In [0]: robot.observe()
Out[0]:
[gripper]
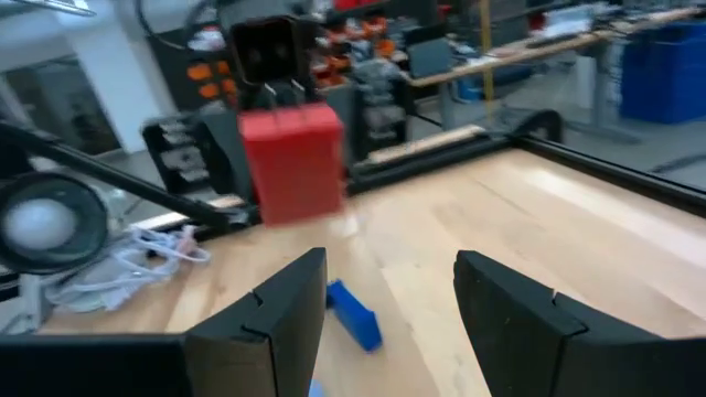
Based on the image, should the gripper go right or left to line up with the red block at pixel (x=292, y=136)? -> left
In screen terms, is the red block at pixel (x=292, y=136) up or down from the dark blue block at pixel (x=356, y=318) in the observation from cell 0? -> up
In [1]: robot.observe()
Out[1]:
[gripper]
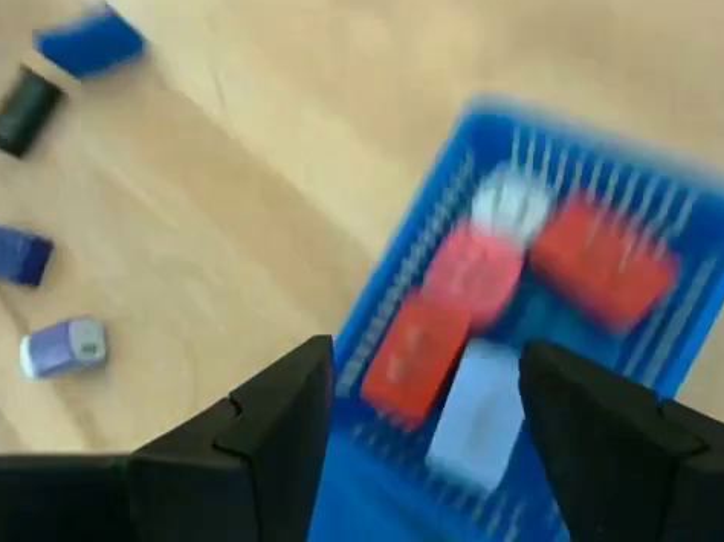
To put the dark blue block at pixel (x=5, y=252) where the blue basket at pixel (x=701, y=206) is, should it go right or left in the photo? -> right
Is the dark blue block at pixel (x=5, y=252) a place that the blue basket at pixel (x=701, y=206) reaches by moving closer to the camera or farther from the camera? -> farther
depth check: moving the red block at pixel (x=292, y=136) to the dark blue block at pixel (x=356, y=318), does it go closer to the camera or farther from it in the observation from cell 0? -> farther
